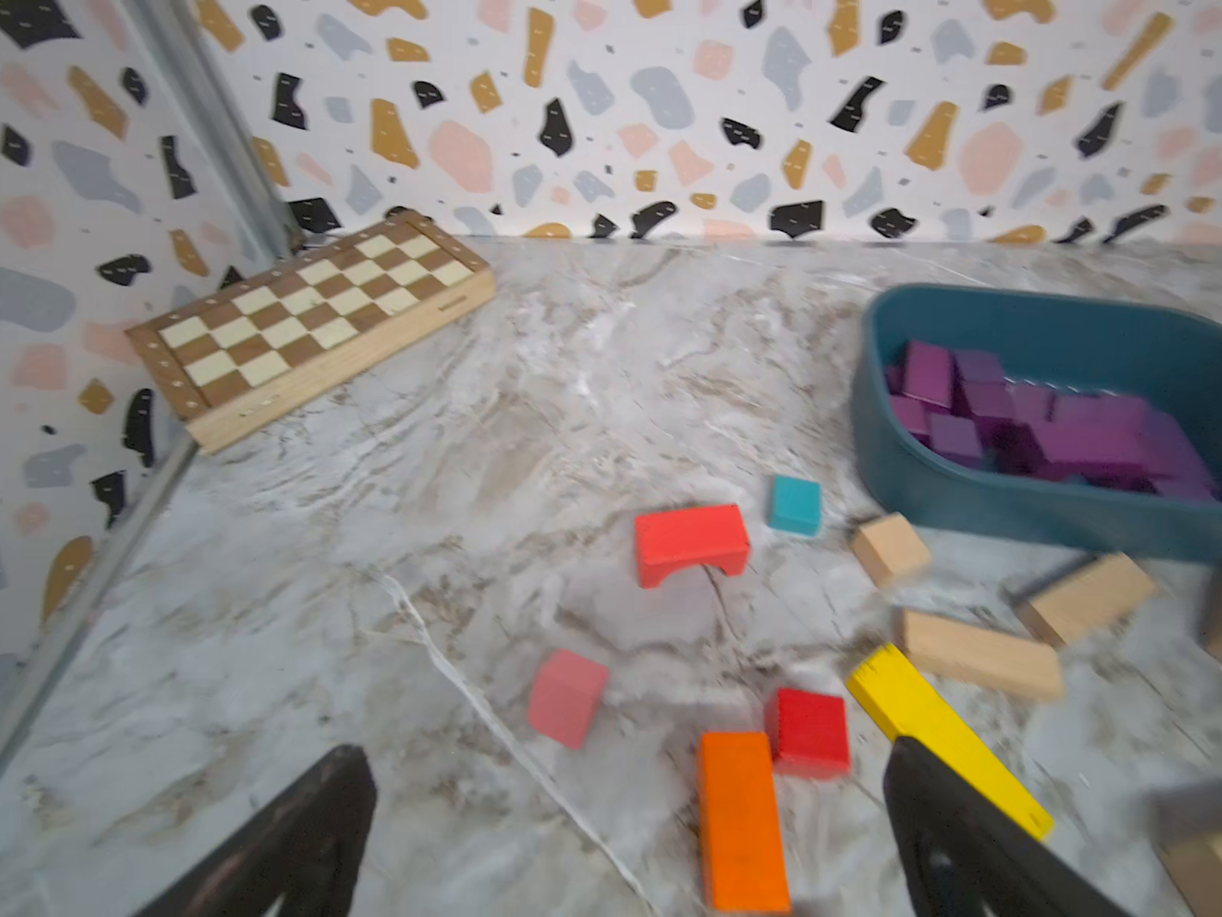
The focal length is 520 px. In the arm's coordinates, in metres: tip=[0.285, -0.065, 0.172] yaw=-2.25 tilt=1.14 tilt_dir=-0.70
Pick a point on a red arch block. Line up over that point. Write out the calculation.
Red arch block: pixel (686, 536)
Spot straight below the gripper: (616, 847)
Gap right in the image ≈ 0.035 m
Gap up in the image ≈ 0.124 m
Image right, in the arm's axes = (cos(yaw), sin(yaw)) = (cos(-2.25), sin(-2.25)) = (-0.628, -0.778)
Image up, in the arm's axes = (-sin(yaw), cos(yaw)) = (0.778, -0.628)
Move = gap right * image right + gap up * image up = 0.035 * (-0.628, -0.778) + 0.124 * (0.778, -0.628) = (0.074, -0.105) m
Target = tip + move = (0.285, -0.065) + (0.074, -0.105) = (0.359, -0.170) m
Distance to move = sqrt(0.074^2 + (-0.105)^2) = 0.128 m
Lined up before the move (within 0.02 m)? 0.128 >= 0.02, so no
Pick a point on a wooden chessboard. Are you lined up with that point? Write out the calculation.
Wooden chessboard: pixel (243, 354)
Spot straight below the gripper: (616, 847)
Gap right in the image ≈ -0.257 m
Gap up in the image ≈ 0.258 m
Image right, in the arm's axes = (cos(yaw), sin(yaw)) = (cos(-2.25), sin(-2.25)) = (-0.628, -0.778)
Image up, in the arm's axes = (-sin(yaw), cos(yaw)) = (0.778, -0.628)
Move = gap right * image right + gap up * image up = -0.257 * (-0.628, -0.778) + 0.258 * (0.778, -0.628) = (0.362, 0.038) m
Target = tip + move = (0.285, -0.065) + (0.362, 0.038) = (0.647, -0.027) m
Distance to move = sqrt(0.362^2 + 0.038^2) = 0.364 m
Lined up (within 0.02 m)? 0.364 >= 0.02, so no
